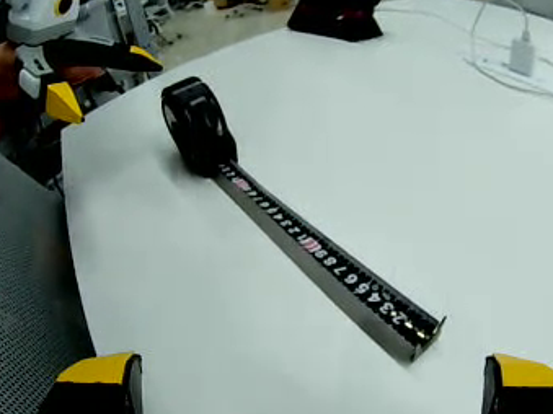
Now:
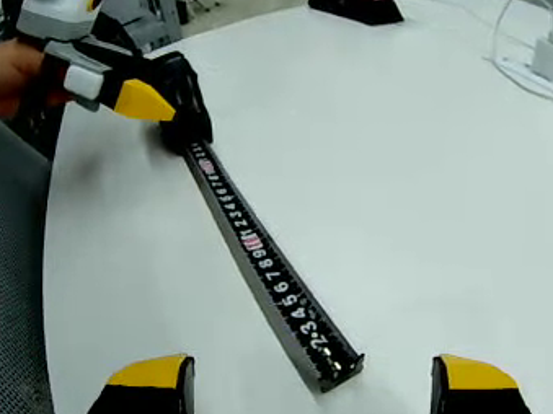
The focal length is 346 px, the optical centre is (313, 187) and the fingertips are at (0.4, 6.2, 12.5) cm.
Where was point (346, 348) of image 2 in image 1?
[426, 317]
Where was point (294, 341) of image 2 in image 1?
[378, 321]
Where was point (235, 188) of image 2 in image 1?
[277, 200]
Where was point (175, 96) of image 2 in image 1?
[203, 119]
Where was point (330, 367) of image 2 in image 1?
[416, 337]
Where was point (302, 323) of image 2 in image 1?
[380, 305]
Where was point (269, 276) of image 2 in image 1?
[337, 271]
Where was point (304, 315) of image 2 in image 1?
[379, 298]
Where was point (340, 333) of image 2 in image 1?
[416, 306]
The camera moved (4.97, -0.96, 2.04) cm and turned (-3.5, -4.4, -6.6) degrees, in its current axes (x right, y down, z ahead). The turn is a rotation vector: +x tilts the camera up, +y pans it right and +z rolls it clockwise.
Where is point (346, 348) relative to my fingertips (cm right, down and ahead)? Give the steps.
Same point in image 1: (426, 317)
Lens distortion: significant, but it mostly cancels in the depth
With the camera's turn undone = (426, 317) rotated by (3.5, 4.4, 6.6) degrees = (439, 310)
Shift in x = 439 - 346 = 93 px
Pixels from centre = 439 - 313 = 126 px
Depth = (focal length * move right - pixels from centre * move ahead) / shift = (346 * 4.97 - 126 * 2.04) / 93 = (1719.62 - 257.04) / 93 = 1462.58 / 93 = 15.7 cm
Right of the camera ≈ 1.6 cm
Down from the camera ≈ 8.0 cm
Offset = (right, down, depth) - fingertips = (1.6, 8.0, 15.7) - (0.4, 6.2, 12.5) = (1.2, 1.8, 3.2) cm
Is that point where the fingertips would close? no
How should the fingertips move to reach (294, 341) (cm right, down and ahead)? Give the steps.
Same point in image 1: (378, 321)
Lens distortion: significant, but it mostly cancels in the depth
With the camera's turn undone = (378, 321) rotated by (3.5, 4.4, 6.6) degrees = (389, 307)
Shift in x = 389 - 294 = 95 px
Pixels from centre = 389 - 313 = 76 px
Depth = (focal length * move right - pixels from centre * move ahead) / shift = (346 * 4.97 - 76 * 2.04) / 95 = (1719.62 - 155.04) / 95 = 1564.58 / 95 = 16.5 cm
Right of the camera ≈ -1.0 cm
Down from the camera ≈ 7.9 cm
Offset = (right, down, depth) - fingertips = (-1.0, 7.9, 16.5) - (0.4, 6.2, 12.5) = (-1.4, 1.7, 4.0) cm
Is that point where the fingertips would close? no
